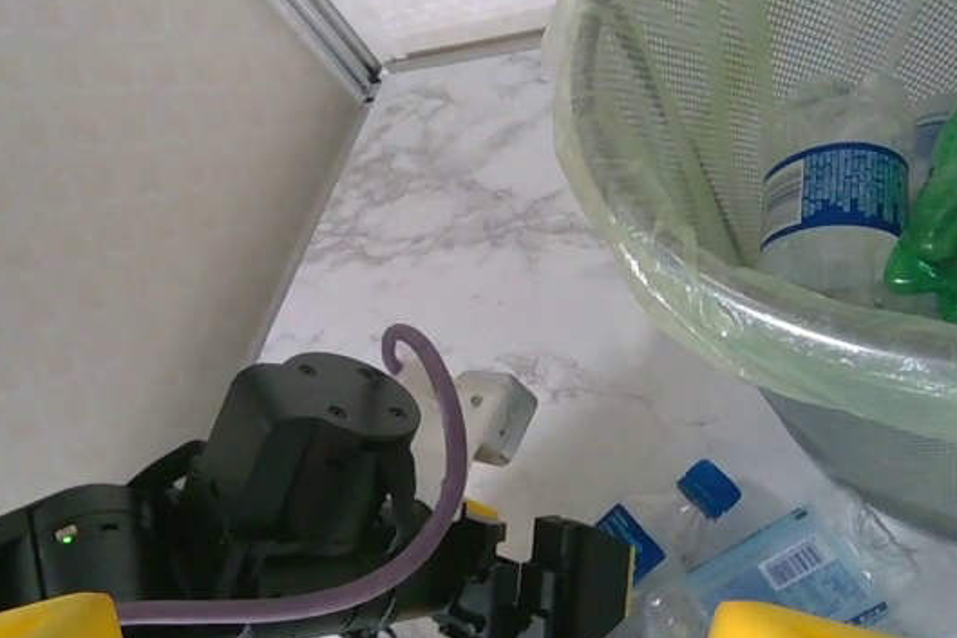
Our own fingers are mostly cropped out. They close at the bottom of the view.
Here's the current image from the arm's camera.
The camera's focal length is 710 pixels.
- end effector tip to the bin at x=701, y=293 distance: 13.4 cm
